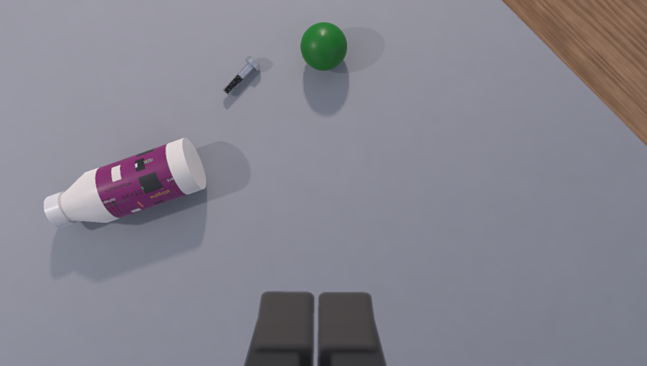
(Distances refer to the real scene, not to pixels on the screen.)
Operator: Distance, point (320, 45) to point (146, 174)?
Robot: about 19 cm
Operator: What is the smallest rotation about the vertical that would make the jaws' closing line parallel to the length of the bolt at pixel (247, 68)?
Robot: about 48°
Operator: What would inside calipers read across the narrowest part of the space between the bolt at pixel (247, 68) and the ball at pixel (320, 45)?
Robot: about 4 cm
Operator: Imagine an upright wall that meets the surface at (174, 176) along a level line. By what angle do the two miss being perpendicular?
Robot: about 27°
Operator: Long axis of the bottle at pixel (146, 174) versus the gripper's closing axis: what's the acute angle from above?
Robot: about 19°
